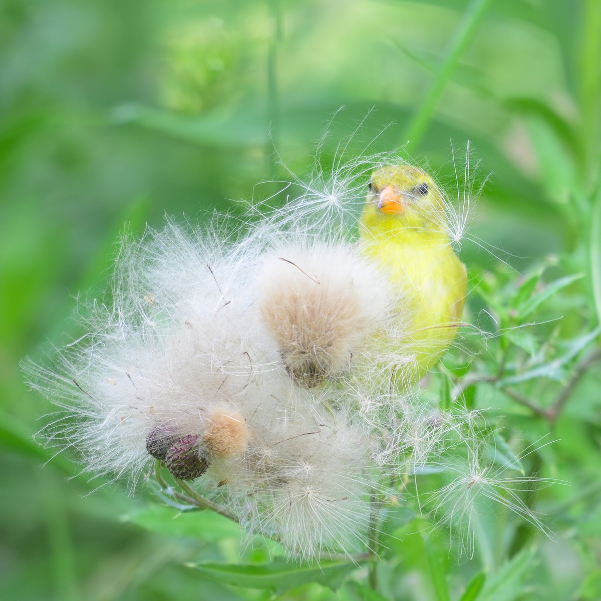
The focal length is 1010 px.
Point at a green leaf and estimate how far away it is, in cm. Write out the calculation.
Location: (278, 574)
Opposite edges: (192, 566), (355, 568)
Span in pixels = √((355 − 192)² + (568 − 566)²) = 163 px
True span ≈ 4.9 cm
Depth = focal length × true span ÷ span in pixels = 1010 × 4.9 ÷ 163 = 30.4 cm
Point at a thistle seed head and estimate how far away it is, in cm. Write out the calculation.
Location: (186, 459)
Opposite edges: (183, 436), (189, 480)
Span in pixels = √((189 − 183)² + (480 − 436)²) = 44 px
True span ≈ 1.1 cm
Depth = focal length × true span ÷ span in pixels = 1010 × 1.1 ÷ 44 = 25.2 cm
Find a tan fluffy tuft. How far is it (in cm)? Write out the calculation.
Location: (319, 308)
Opposite edges: (311, 385), (327, 246)
Span in pixels = √((327 − 311)² + (385 − 246)²) = 140 px
True span ≈ 3.8 cm
Depth = focal length × true span ÷ span in pixels = 1010 × 3.8 ÷ 140 = 27.4 cm
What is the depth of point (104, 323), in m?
0.298
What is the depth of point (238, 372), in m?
0.275
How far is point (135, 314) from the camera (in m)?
0.298
